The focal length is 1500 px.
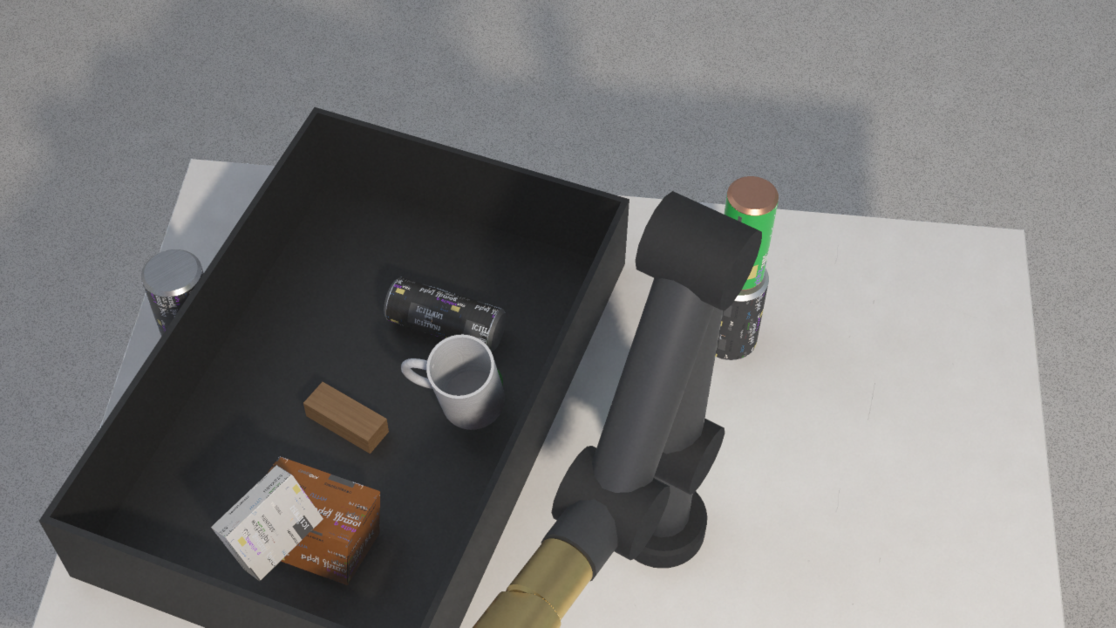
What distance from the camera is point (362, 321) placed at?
1.753 metres

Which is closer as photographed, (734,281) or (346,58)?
(734,281)

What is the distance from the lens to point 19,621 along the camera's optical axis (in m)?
2.349

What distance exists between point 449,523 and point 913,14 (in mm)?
2010

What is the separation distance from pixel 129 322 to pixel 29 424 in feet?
0.837

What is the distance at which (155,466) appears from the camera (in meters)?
1.635

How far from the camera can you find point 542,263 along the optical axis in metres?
1.806

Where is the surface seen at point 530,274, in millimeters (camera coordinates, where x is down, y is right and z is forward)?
(-48, -33, 1797)

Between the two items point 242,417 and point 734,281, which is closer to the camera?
point 734,281

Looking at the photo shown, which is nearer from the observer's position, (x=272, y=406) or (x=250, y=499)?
(x=250, y=499)

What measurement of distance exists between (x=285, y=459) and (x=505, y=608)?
43.6 centimetres

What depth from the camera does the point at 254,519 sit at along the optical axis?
144.0 centimetres

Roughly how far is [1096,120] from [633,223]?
5.080ft

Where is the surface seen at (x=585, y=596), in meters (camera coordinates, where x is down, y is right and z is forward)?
(0.292, 0.028, 1.550)

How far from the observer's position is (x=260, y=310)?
1761 millimetres

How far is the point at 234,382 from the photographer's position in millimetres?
1701

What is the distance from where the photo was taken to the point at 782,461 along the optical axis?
5.407ft
